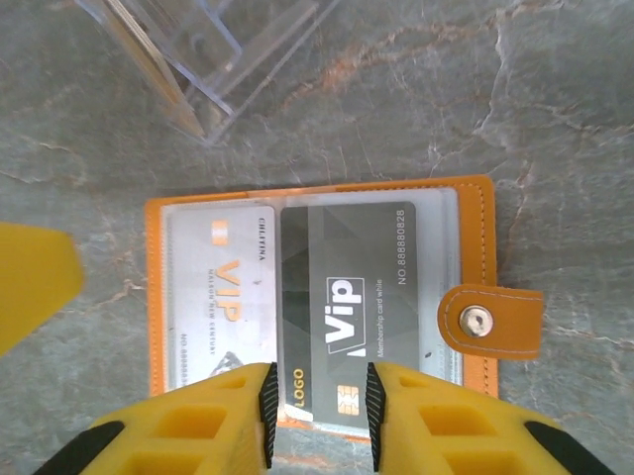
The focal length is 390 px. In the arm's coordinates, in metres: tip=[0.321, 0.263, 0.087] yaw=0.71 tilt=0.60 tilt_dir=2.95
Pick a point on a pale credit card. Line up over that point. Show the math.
Pale credit card: at (219, 271)
Where the gripper would land: (379, 329)
Gap right in the image: about -0.072 m
Gap up in the image: about 0.019 m
Image right, in the arm's axes = (cos(yaw), sin(yaw)) = (cos(0.71), sin(0.71)) = (0.758, 0.652)
Image up, in the arm's axes = (-sin(yaw), cos(yaw)) = (-0.652, 0.758)
Move = gap right * image right + gap up * image up = -0.072 * (0.758, 0.652) + 0.019 * (-0.652, 0.758) = (-0.067, -0.033) m
New position = tip + move = (0.321, 0.263) + (-0.067, -0.033) = (0.254, 0.230) m
Length of the move = sqrt((-0.067)^2 + (-0.033)^2) = 0.075 m
Lined up before moving (within 0.02 m)? 0.075 >= 0.02, so no
